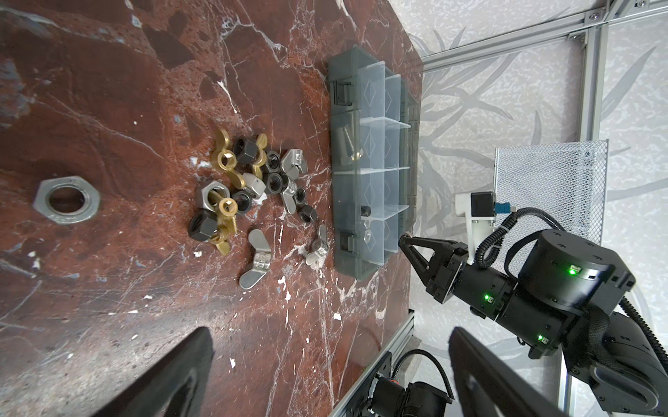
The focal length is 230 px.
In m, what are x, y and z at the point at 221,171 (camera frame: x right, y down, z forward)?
(-0.097, -0.030, 0.206)

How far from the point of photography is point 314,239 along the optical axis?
1.062ft

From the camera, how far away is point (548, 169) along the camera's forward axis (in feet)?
1.737

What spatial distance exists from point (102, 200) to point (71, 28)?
0.303 ft

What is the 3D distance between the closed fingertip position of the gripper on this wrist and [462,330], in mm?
51

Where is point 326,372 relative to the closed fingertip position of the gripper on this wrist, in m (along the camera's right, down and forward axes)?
(-0.008, 0.194, 0.276)

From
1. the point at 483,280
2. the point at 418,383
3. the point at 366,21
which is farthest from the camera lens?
the point at 418,383

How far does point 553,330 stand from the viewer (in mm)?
251

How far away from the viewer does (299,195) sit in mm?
286

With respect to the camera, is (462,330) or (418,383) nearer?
(462,330)

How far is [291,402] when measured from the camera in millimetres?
306

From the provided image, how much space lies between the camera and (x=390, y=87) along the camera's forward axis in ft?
1.301

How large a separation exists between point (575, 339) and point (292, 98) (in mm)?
394

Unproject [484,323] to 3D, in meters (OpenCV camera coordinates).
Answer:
(0.427, 0.302, 0.654)

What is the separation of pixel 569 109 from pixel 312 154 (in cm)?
66.0

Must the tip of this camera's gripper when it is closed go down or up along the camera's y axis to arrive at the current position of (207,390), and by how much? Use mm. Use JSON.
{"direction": "down", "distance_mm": 105}

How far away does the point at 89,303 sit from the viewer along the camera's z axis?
0.478 feet

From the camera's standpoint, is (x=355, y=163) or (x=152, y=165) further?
(x=355, y=163)

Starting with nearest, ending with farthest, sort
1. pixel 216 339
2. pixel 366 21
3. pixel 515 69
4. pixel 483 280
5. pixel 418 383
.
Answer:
pixel 216 339
pixel 483 280
pixel 366 21
pixel 418 383
pixel 515 69

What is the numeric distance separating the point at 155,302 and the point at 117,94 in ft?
0.450

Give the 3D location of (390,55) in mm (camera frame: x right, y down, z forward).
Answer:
(124, -300, 492)

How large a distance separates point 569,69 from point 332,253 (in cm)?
70.3

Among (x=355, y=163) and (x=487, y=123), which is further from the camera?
(x=487, y=123)

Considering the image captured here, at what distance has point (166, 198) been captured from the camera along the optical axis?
176 millimetres

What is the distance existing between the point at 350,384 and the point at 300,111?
0.453 meters

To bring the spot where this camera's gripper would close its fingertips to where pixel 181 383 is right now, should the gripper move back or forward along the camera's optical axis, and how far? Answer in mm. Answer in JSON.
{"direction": "back", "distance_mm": 19}

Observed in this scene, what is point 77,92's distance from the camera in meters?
0.136
